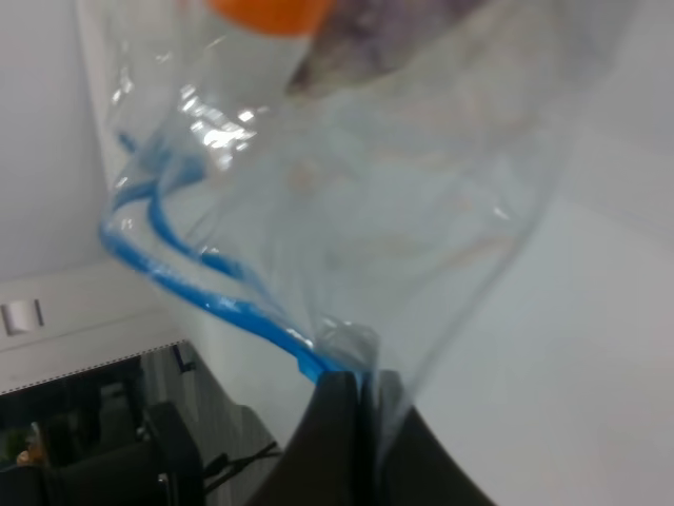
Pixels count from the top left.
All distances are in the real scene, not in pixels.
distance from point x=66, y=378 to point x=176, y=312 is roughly 95.8cm
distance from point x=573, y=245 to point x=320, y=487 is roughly 14.4cm
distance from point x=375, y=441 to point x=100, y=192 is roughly 84.9cm
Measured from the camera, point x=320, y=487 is 8.0cm away.
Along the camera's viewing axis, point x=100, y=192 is 86.9cm out.
